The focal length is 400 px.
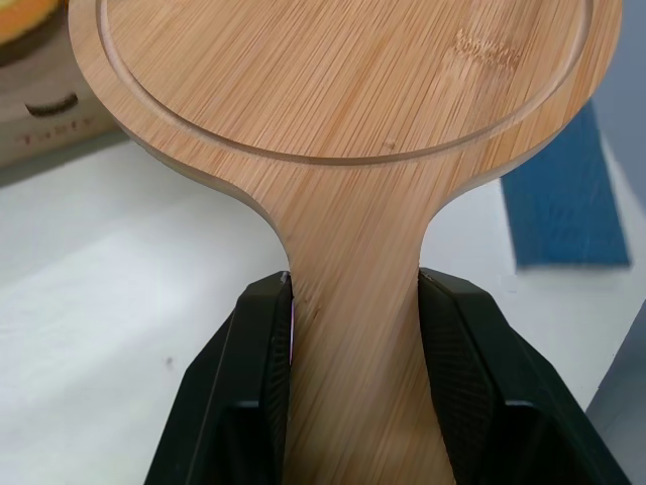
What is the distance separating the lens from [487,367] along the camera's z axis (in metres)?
0.06

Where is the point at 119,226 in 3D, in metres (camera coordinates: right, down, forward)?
(-0.109, -0.009, 0.208)

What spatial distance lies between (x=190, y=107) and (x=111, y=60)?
0.03 m

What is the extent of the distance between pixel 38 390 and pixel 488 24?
23.6 centimetres

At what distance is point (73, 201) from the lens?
20.1 cm

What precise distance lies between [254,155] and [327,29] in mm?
51

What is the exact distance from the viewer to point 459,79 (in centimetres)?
12.0

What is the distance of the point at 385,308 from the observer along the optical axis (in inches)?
3.68

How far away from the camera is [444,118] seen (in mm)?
113

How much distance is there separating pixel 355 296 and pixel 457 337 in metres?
0.03

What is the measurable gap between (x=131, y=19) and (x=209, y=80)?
3.6 cm

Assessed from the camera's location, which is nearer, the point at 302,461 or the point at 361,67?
the point at 302,461

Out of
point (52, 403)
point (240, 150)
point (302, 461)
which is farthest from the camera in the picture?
point (52, 403)

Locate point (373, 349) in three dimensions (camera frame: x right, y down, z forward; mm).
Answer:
(11, 24, 90)

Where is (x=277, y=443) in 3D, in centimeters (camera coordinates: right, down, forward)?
(-0.8, 3.3, 6.5)

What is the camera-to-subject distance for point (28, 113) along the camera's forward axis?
175 mm

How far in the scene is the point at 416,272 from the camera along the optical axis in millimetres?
96

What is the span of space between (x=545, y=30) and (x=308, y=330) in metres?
0.12

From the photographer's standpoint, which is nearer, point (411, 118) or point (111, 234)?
point (411, 118)

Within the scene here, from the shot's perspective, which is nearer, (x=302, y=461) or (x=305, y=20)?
(x=302, y=461)

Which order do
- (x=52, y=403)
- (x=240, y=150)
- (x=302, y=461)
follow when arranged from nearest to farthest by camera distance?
(x=302, y=461)
(x=240, y=150)
(x=52, y=403)

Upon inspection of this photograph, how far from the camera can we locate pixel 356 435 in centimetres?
8.4

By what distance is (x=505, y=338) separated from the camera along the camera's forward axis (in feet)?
0.22
